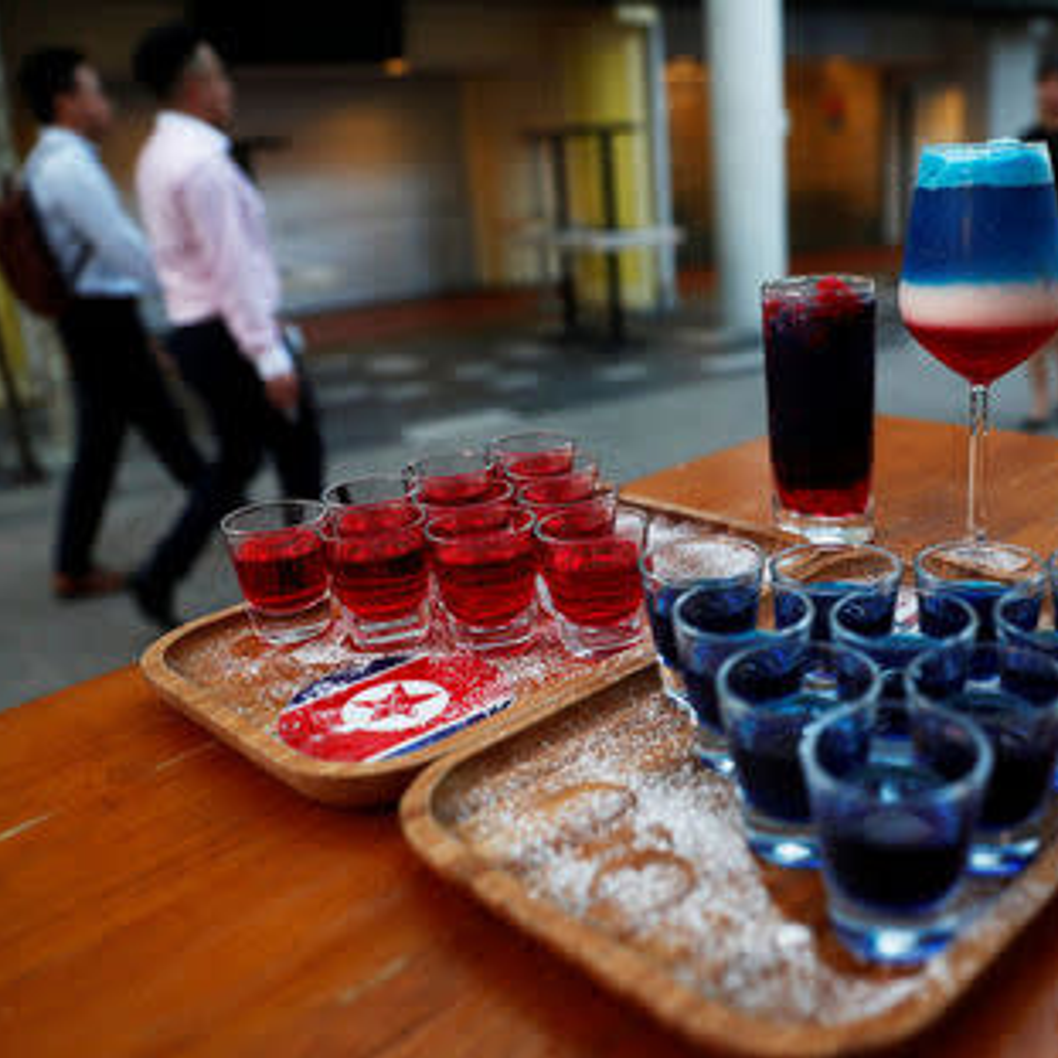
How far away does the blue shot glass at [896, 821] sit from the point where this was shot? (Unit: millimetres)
360
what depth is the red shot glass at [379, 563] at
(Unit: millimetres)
527
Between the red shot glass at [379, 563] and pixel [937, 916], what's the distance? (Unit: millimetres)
256
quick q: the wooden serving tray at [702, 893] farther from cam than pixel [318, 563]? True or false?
False.
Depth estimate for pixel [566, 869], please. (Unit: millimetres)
410
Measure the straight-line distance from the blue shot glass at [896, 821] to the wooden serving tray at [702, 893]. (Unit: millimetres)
68
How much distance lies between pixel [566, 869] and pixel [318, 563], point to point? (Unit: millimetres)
197
